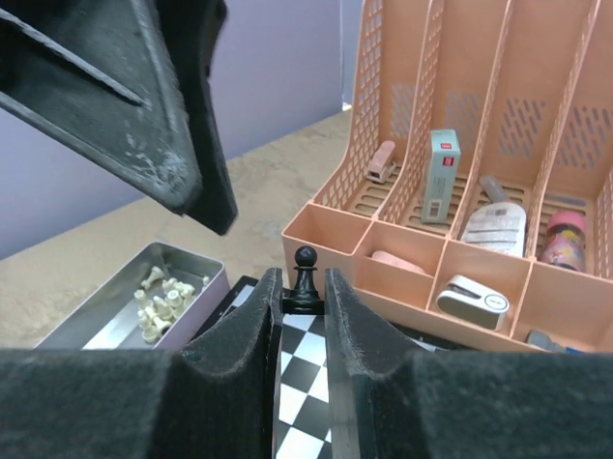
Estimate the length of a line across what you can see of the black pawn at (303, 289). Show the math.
True span ≈ 2.4 cm
Edge pixels: (303, 246), (303, 313)
Span in the image = 313 - 246 = 67 px
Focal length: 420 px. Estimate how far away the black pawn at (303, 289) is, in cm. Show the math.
Distance = focal length * true span / span in the image = 420 * 2.4 / 67 = 15.0 cm
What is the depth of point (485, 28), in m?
0.51
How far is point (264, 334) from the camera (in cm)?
9.1
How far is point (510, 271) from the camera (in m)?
0.41
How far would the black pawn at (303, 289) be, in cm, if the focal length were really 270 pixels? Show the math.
Distance = focal length * true span / span in the image = 270 * 2.4 / 67 = 9.7 cm
